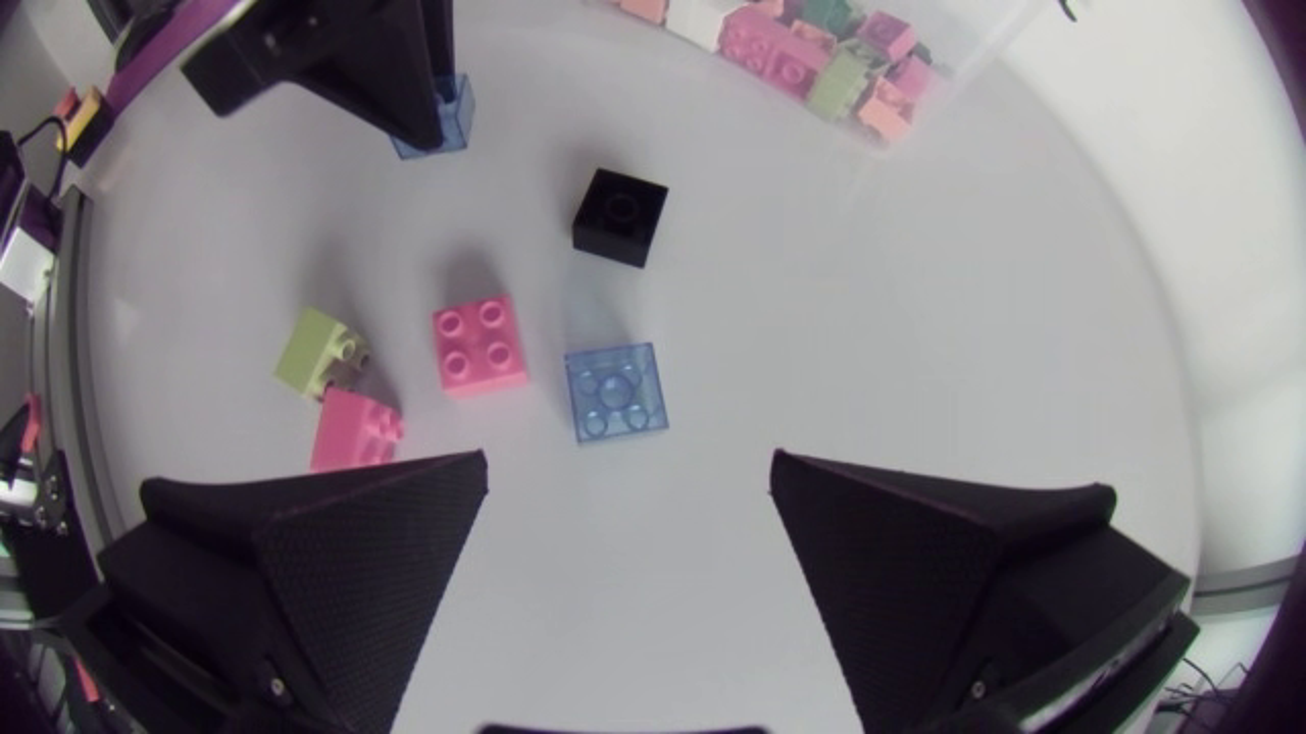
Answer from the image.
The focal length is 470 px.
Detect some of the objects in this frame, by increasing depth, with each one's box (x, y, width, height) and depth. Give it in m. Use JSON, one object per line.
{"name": "pink toy brick", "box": [310, 387, 94, 86], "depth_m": 0.137}
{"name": "light green toy brick", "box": [275, 308, 94, 92], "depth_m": 0.143}
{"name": "pink toy brick", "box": [433, 296, 96, 102], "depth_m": 0.162}
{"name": "pink toy brick", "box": [857, 12, 59, 51], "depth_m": 0.165}
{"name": "pink toy brick", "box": [888, 55, 45, 47], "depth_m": 0.176}
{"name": "black toy brick", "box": [573, 169, 94, 100], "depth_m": 0.185}
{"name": "clear plastic bin", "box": [604, 0, 445, 149], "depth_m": 0.188}
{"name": "pink toy brick", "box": [857, 77, 57, 66], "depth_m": 0.207}
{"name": "light green toy brick", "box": [806, 47, 67, 75], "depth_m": 0.215}
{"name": "pink toy brick", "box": [763, 35, 68, 65], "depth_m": 0.222}
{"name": "pink toy brick", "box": [720, 6, 70, 71], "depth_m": 0.224}

